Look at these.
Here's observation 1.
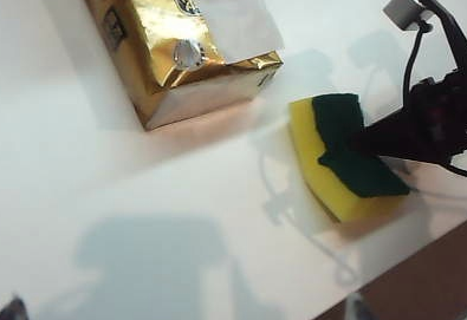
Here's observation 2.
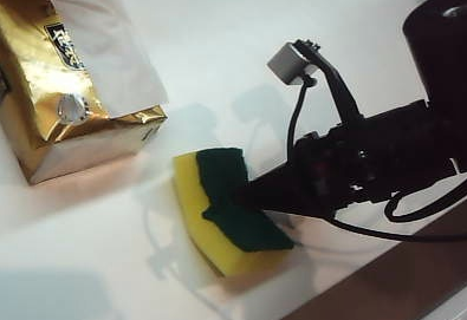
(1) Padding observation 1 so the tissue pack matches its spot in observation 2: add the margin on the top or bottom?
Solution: top
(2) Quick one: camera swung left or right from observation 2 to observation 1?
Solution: left
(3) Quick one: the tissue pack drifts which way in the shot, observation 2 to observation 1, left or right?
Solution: right
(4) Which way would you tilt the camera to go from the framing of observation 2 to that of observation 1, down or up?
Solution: down
